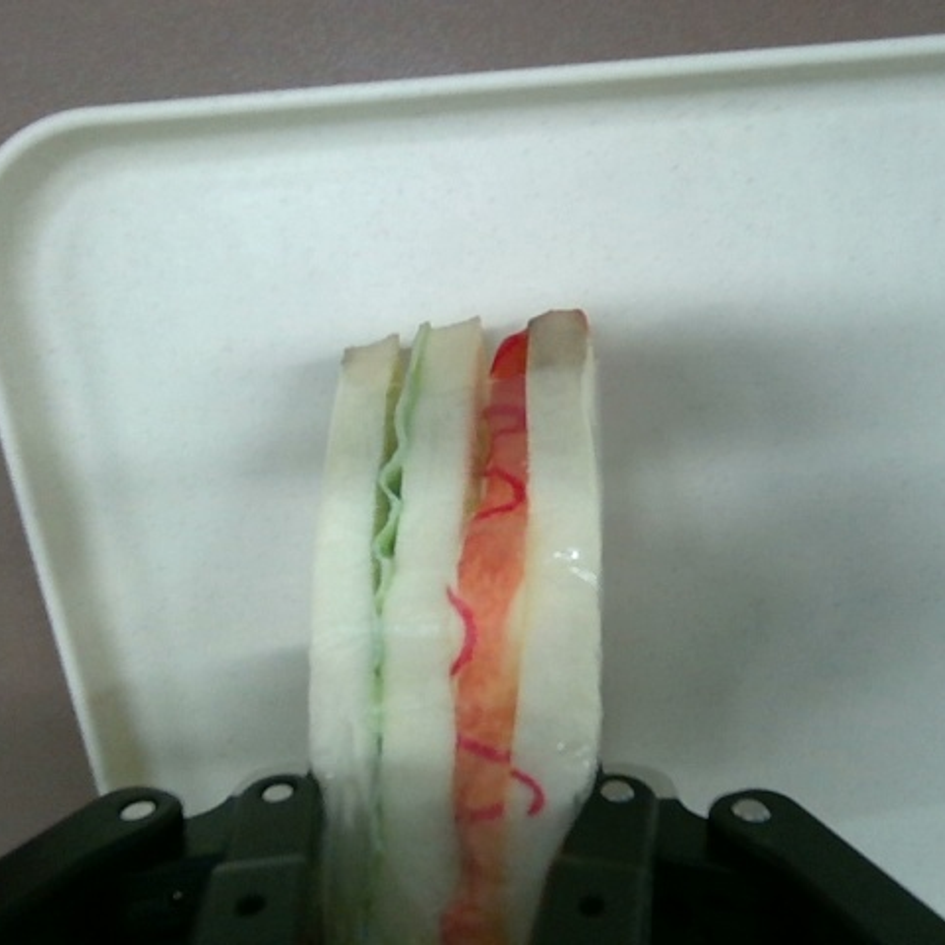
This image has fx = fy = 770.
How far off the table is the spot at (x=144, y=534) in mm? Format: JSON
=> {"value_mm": 0}
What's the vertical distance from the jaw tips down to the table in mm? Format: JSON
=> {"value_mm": 34}
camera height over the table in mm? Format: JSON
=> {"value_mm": 178}
